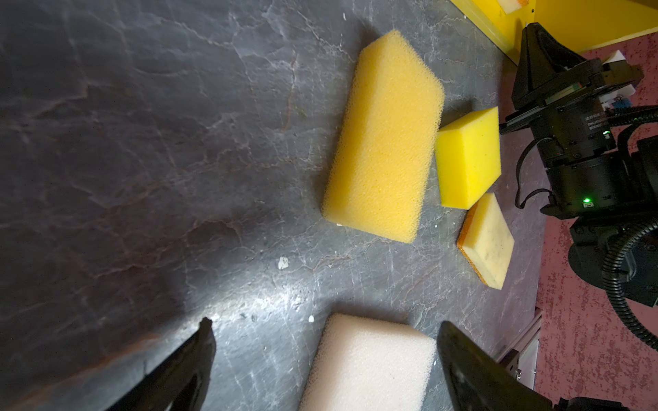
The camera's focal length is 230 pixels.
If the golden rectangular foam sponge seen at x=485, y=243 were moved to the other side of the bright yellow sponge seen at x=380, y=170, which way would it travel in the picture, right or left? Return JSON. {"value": "left"}
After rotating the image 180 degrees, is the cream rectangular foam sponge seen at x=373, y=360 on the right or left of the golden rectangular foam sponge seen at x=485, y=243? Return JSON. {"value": "right"}
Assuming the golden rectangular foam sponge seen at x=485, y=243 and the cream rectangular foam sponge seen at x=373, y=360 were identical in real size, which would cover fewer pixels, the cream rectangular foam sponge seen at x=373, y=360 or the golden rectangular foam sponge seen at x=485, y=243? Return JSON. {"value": "the golden rectangular foam sponge"}
